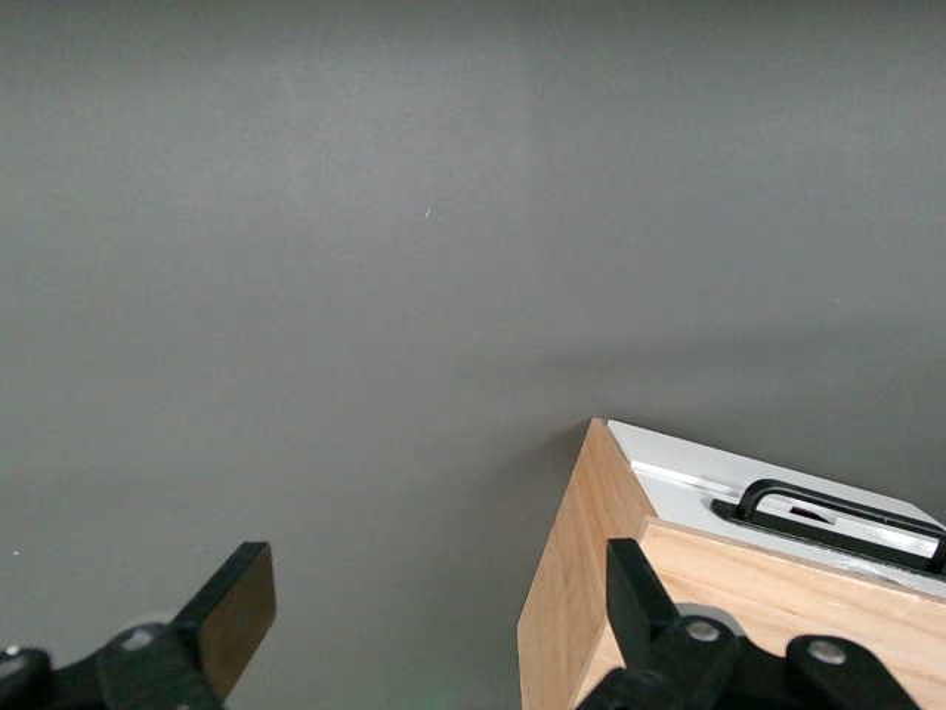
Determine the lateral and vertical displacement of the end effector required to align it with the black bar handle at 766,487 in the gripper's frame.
To line the gripper up with the black bar handle at 766,487 in its own frame, it should move 21.8 centimeters right and 5.0 centimeters down.

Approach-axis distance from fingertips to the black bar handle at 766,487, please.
The fingertips would draw even with the black bar handle at 766,487 after a forward move of 24.3 centimeters.

